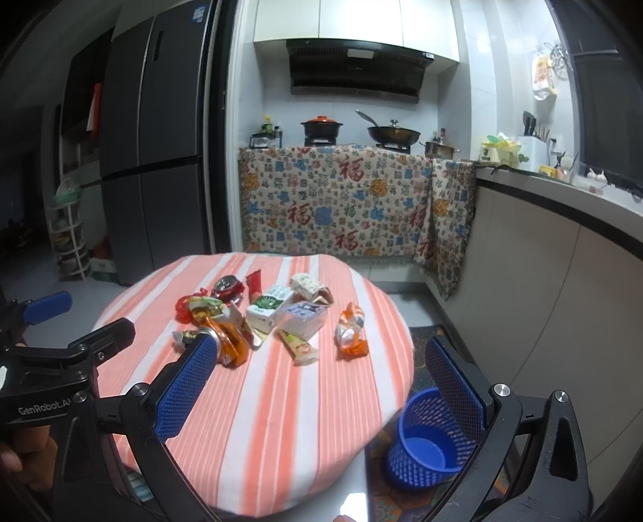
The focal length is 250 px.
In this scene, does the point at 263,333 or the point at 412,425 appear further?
the point at 412,425

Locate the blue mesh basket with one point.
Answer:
(425, 446)

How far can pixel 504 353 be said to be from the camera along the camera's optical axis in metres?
0.623

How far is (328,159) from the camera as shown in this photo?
1.117 metres

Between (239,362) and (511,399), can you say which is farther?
(239,362)

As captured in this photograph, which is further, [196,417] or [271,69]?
[271,69]

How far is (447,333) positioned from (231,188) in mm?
1327

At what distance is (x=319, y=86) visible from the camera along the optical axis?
1.379 m

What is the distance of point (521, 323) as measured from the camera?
1.838 feet

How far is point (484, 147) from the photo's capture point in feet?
3.413

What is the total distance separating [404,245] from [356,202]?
357 mm

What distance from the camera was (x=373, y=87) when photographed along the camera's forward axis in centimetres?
135.2

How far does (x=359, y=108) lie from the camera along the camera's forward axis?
1503 millimetres

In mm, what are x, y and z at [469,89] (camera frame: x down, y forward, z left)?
(-1036, 980, -893)

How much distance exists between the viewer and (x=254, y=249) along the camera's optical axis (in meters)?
1.335

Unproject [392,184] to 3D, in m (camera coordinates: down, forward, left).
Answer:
(-0.401, 1.155, -0.368)

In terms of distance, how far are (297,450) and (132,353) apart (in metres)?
0.340

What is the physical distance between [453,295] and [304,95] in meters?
1.604
